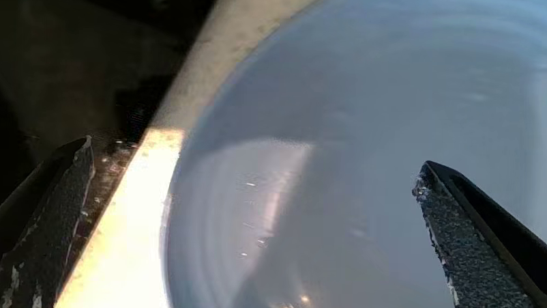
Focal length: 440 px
Query: Could you work out the distance between point [404, 81] and point [256, 270]?
Options: 9.2 centimetres | 23.7 centimetres | 14.8 centimetres
Result: 9.2 centimetres
Query: Could you work out the distance between point [66, 109] and point [181, 297]?
Options: 16.6 centimetres | 8.5 centimetres | 32.3 centimetres
Result: 8.5 centimetres
Query: Could you work out the distance between point [183, 266] and point [146, 206]? In cm, please.
Result: 2.8 centimetres.
Query: Tell me how far into the scene point [404, 81] sits, measured from the camera.
Options: 9.3 centimetres | 16.6 centimetres | 2.9 centimetres | 5.2 centimetres
Result: 16.6 centimetres
